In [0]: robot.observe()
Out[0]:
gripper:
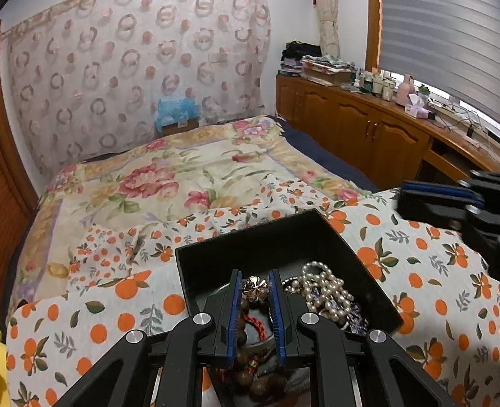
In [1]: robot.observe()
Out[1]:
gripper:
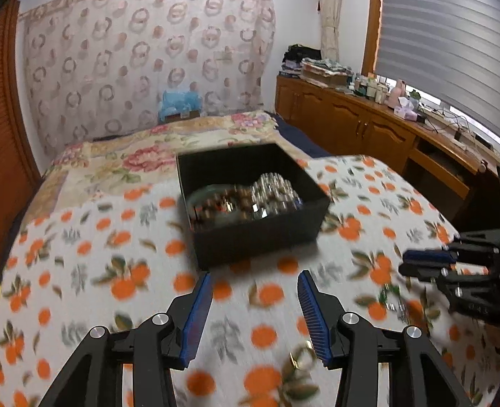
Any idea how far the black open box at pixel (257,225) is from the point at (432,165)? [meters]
About 1.254 meters.
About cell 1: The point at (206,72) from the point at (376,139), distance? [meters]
About 1.521 meters.
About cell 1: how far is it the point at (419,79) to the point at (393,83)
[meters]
About 0.283 meters.
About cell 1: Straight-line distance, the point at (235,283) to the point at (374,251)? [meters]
About 0.160 meters.
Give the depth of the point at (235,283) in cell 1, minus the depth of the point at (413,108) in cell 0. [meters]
-0.751 meters.
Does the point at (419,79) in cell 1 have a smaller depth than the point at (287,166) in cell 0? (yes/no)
No.
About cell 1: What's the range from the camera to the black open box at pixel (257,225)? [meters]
About 0.176 meters.
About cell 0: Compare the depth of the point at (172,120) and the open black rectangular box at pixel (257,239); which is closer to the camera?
The open black rectangular box at pixel (257,239).
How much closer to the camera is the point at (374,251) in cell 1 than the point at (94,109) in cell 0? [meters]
1.127 meters.
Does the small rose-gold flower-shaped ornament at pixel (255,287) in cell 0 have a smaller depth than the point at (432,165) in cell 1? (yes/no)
Yes.
